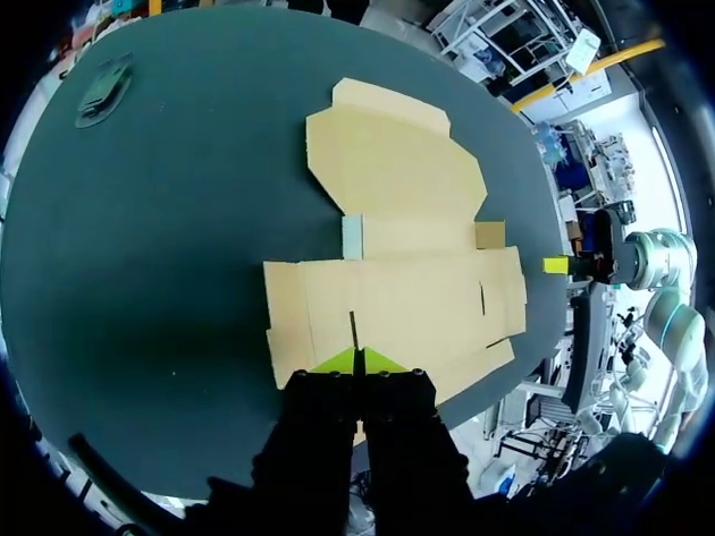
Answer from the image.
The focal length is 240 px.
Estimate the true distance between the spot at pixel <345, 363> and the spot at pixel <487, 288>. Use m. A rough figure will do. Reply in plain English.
Roughly 0.27 m in a straight line.

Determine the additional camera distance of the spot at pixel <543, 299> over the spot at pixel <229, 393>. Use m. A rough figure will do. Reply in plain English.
By about 0.24 m.

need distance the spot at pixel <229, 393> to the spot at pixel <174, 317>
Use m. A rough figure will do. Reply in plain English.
The distance is about 0.08 m.

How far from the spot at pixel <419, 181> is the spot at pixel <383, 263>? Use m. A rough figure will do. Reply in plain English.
Looks like 0.11 m.

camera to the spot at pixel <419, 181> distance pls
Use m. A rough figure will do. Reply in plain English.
That's 0.26 m.

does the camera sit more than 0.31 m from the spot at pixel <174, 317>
No.

